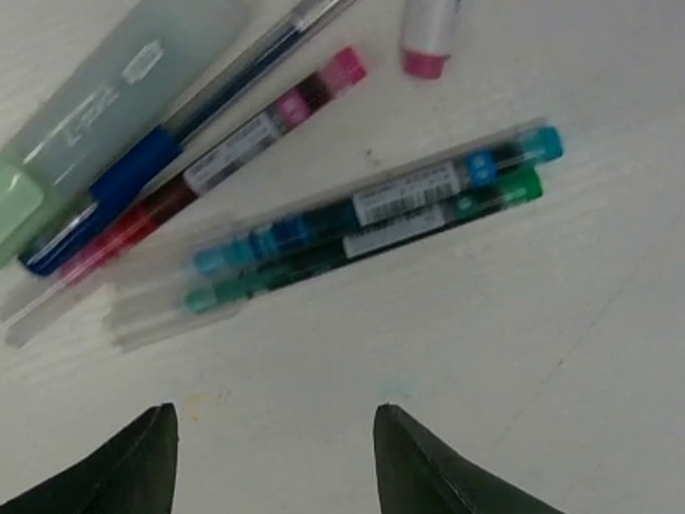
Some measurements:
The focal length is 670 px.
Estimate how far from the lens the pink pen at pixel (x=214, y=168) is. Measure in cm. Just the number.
19.3

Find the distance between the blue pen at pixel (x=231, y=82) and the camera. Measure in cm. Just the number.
18.7

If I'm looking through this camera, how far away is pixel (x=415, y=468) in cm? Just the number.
10.5

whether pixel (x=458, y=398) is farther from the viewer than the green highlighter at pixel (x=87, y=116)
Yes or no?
yes

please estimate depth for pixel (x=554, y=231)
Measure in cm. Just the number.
21.2

